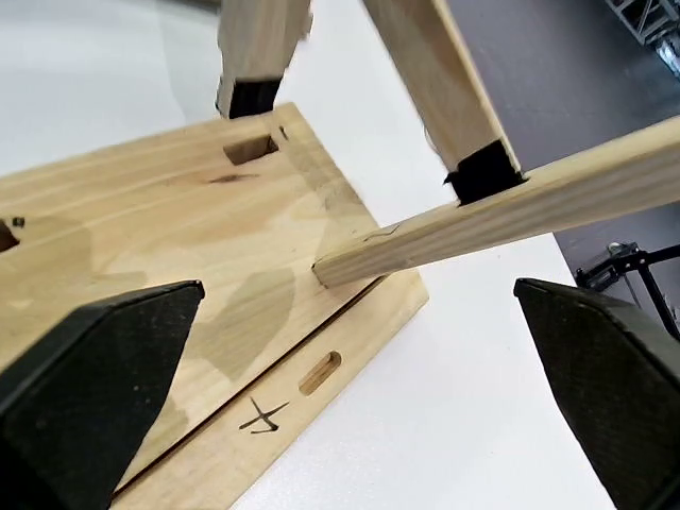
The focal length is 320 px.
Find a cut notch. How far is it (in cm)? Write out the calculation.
Position in the image: (247, 151)
Opposite edges: (227, 157), (276, 142)
Span in the image = sqrt((276 - 227)^2 + (157 - 142)^2) = 51 px
Actual span: about 3.6 cm
Depth = focal length * actual span / span in the image = 320 * 3.6 / 51 = 22.6 cm
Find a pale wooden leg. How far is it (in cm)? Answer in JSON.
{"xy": [629, 174], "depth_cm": 9.6}
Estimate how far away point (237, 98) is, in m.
0.165
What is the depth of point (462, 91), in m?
0.124
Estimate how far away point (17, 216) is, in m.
0.136
